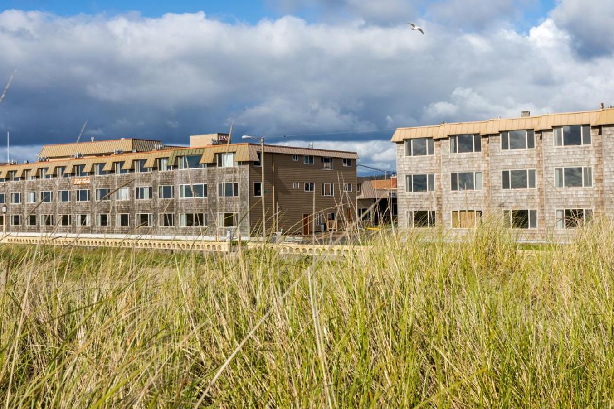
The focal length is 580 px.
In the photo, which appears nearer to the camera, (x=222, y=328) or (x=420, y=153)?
(x=222, y=328)

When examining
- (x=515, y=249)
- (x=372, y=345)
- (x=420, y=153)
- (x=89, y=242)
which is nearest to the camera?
(x=372, y=345)

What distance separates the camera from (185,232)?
4474 cm

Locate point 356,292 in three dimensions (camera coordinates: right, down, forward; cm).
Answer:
(36, 62, 414)

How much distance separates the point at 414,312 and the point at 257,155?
40.4 m

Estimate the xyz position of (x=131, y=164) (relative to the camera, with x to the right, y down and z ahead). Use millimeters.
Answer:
(-15138, -3507, 51501)

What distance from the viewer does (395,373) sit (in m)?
2.93

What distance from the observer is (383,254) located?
577 centimetres

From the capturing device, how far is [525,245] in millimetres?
8929

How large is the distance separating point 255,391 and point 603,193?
33.5 meters

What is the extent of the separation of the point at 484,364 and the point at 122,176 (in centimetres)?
5094

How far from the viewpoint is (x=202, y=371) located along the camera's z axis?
358 centimetres

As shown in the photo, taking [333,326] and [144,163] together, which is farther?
[144,163]

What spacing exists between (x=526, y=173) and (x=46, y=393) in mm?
35333

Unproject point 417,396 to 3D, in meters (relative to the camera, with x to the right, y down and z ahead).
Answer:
(0.60, 1.04, 3.15)

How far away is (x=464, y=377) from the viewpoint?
9.77 feet

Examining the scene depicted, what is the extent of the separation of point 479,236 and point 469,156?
30.5m

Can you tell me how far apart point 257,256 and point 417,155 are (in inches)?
1360

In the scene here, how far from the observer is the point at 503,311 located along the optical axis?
12.7ft

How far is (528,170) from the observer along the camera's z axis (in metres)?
34.7

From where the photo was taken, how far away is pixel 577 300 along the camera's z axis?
428 centimetres

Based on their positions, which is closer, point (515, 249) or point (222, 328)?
point (222, 328)

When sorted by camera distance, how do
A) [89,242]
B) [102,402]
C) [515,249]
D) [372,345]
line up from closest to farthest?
[102,402], [372,345], [89,242], [515,249]
